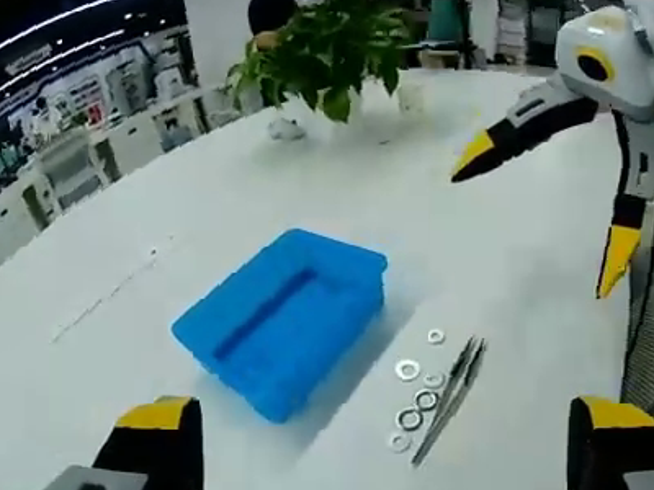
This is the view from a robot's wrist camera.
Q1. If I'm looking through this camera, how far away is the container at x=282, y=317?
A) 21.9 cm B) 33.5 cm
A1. B)

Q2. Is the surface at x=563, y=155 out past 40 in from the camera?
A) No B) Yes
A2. A)

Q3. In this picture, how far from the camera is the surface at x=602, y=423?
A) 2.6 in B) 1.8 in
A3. A)

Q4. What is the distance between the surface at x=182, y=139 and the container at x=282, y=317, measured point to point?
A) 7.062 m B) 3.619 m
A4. B)

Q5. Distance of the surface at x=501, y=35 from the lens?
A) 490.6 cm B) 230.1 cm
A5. A)

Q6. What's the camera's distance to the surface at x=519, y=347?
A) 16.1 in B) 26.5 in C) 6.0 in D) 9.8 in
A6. D)

